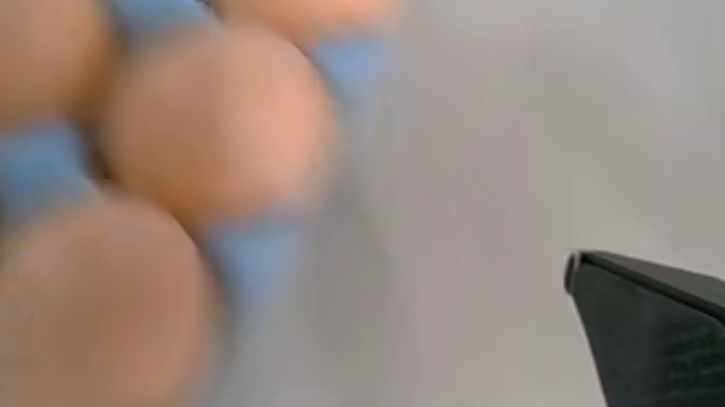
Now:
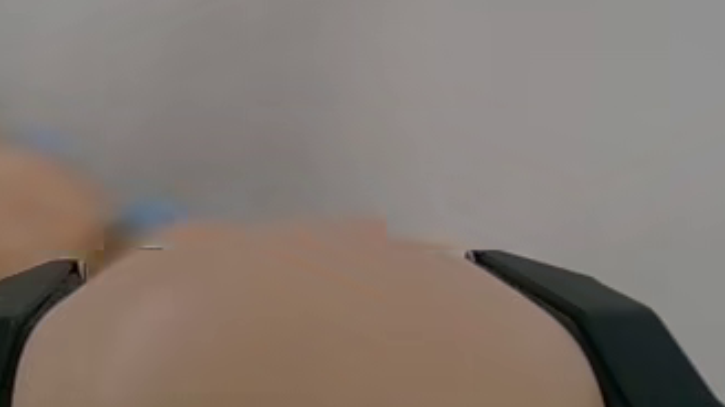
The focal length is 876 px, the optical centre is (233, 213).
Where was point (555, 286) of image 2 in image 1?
on the gripper
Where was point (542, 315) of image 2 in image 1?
on the gripper
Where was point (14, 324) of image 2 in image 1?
on the gripper
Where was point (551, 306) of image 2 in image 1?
on the gripper
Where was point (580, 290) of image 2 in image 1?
on the gripper
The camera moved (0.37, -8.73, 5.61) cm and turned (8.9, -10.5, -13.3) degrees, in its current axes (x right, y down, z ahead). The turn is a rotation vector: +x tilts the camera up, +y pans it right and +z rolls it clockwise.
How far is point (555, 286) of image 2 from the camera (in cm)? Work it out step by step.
In image 1: it moves with the camera, so can't triangulate
Depth by eye: about 8.0 cm
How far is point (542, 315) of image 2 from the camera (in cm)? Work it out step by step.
In image 1: it moves with the camera, so can't triangulate
Depth by eye: about 7.2 cm
